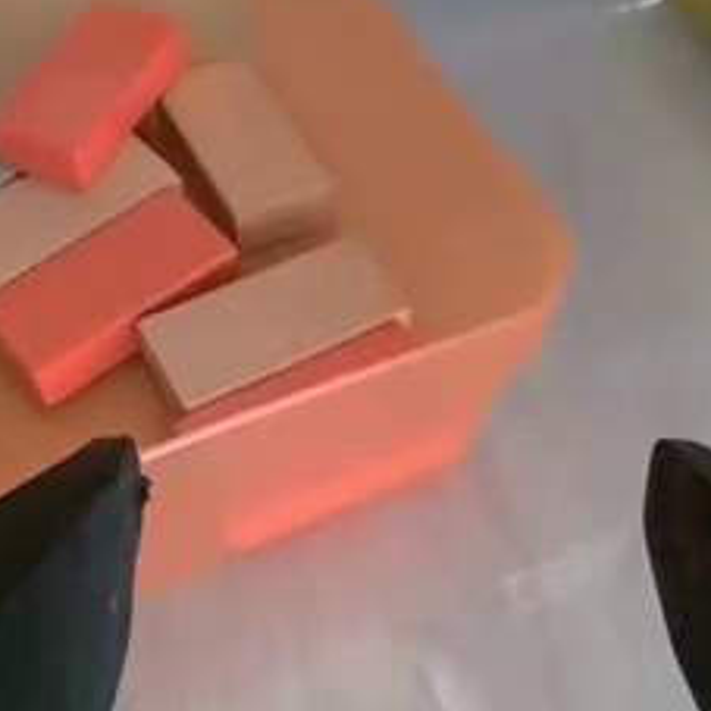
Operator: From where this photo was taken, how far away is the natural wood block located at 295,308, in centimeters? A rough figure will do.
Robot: I'd estimate 25 cm.
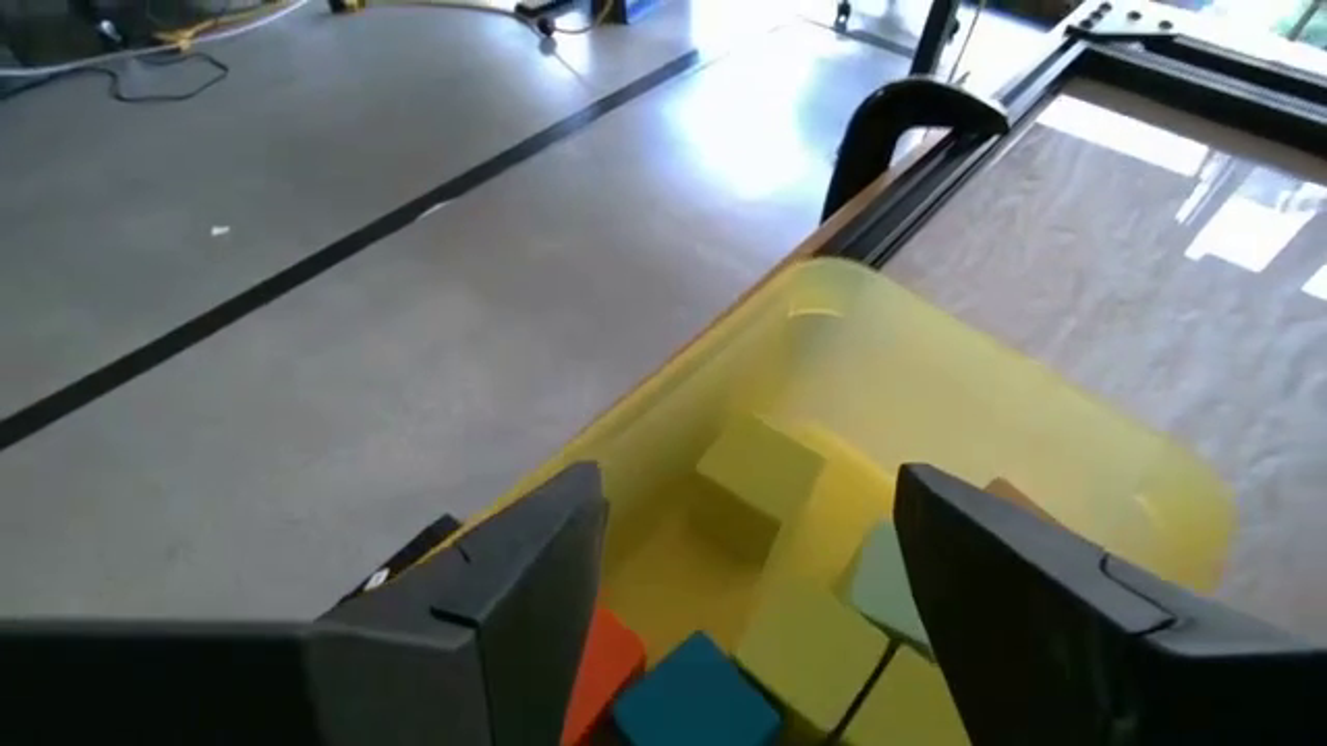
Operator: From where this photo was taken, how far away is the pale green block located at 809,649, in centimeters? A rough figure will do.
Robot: I'd estimate 17 cm.
